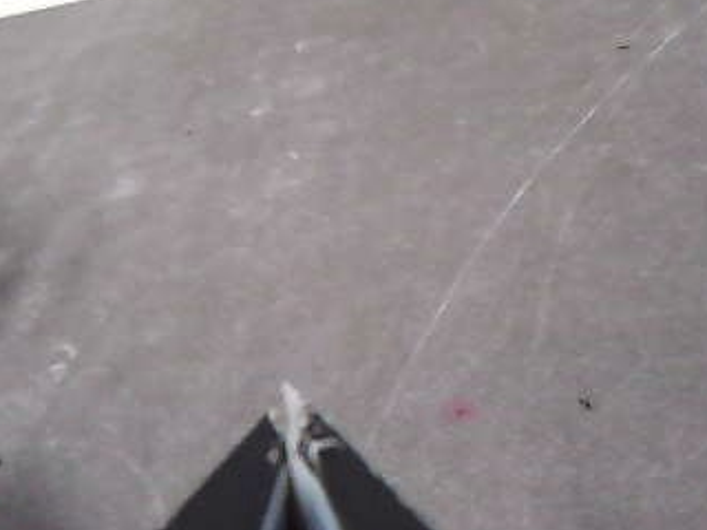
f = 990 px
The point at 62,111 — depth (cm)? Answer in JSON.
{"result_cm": 58.3}
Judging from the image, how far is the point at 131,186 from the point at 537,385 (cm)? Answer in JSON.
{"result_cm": 25.1}
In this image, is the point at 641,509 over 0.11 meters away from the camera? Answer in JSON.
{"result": true}
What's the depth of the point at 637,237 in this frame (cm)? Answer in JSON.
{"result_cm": 36.0}
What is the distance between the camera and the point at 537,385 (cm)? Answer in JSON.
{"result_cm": 31.0}
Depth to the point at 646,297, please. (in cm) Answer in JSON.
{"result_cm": 33.2}
